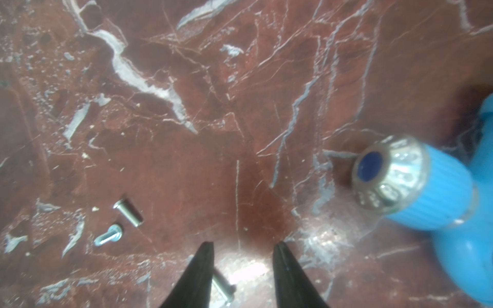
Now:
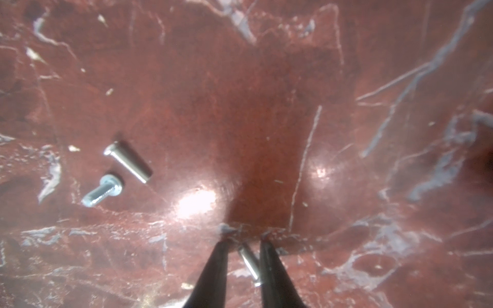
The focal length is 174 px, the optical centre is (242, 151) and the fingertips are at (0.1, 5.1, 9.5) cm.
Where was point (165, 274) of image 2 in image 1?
out of view
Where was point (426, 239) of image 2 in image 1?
[342, 246]
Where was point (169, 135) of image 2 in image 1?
[154, 190]
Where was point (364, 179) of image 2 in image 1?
[278, 202]
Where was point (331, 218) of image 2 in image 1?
[266, 238]
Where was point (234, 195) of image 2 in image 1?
[197, 228]
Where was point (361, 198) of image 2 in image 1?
[282, 217]
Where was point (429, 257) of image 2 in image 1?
[352, 264]
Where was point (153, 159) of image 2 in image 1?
[144, 209]
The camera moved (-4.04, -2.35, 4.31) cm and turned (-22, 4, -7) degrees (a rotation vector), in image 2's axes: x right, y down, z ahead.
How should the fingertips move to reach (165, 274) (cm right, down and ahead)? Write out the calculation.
Same point in image 1: out of view, so can't triangulate
Depth by eye: about 11.3 cm
Right of the camera: about -5.0 cm
Down from the camera: about 7.5 cm
Offset = (right, down, depth) - fingertips = (-5.0, 7.5, 11.3) - (0.1, 5.1, 9.5) = (-5.1, 2.4, 1.8) cm
Would closing now pinch that exact spot? no
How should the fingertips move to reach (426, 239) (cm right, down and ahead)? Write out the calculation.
Same point in image 1: (342, 246)
Lens distortion: small
Corrected for the turn = (342, 246) rotated by (22, -4, 7) degrees = (309, 178)
Disparity in x = 309 - 426 = -117 px
Pixels from centre = 309 - 242 = 67 px
Depth = (focal length * move right - pixels from centre * move ahead) / disparity = (174 * (-4.04) - 67 * 4.31) / (-117) = (-702.96 - 288.77) / (-117) = -991.73 / (-117) = 8.5 cm
Right of the camera: about 9.0 cm
Down from the camera: about 4.0 cm
Offset = (right, down, depth) - fingertips = (9.0, 4.0, 8.5) - (0.1, 5.1, 9.5) = (8.9, -1.1, -1.0) cm
Would closing now pinch that exact spot? no
